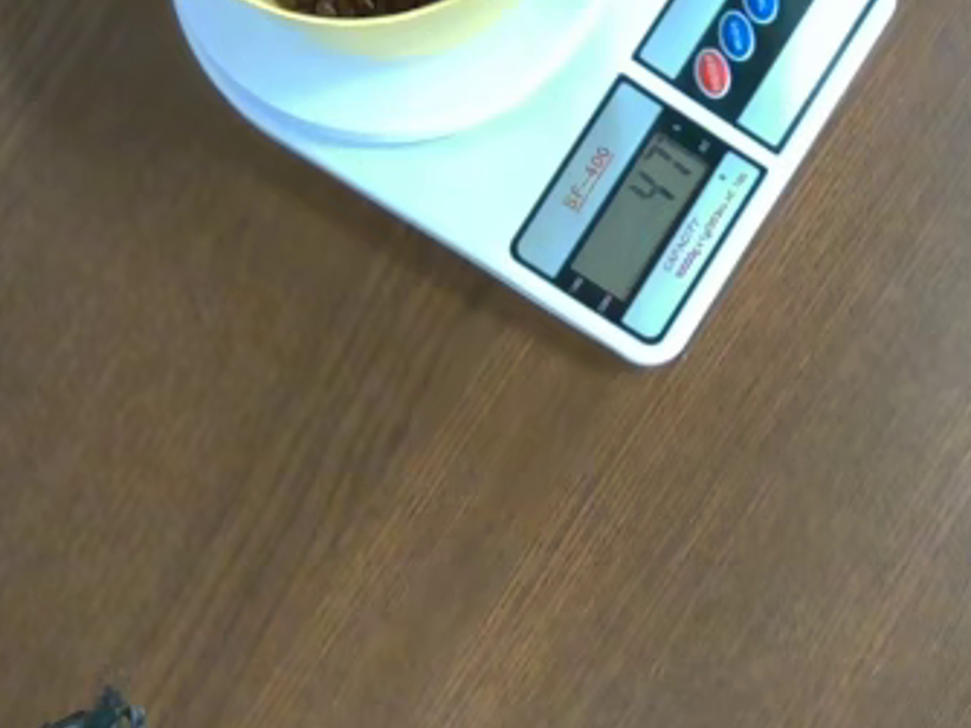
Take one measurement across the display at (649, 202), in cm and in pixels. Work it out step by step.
Actual size: about 5.1 cm
Edge pixels: (598, 284), (683, 149)
Apparent size = sqrt((683 - 598)^2 + (284 - 149)^2) = 160 px
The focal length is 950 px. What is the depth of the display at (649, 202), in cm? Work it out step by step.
Distance from the camera = focal length * actual size / apparent size = 950 * 5.1 / 160 = 30.3 cm
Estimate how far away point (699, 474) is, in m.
0.306
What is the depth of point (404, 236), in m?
0.316
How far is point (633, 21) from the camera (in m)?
0.295
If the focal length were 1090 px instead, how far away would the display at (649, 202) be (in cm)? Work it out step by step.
Distance from the camera = focal length * actual size / apparent size = 1090 * 5.1 / 160 = 34.7 cm
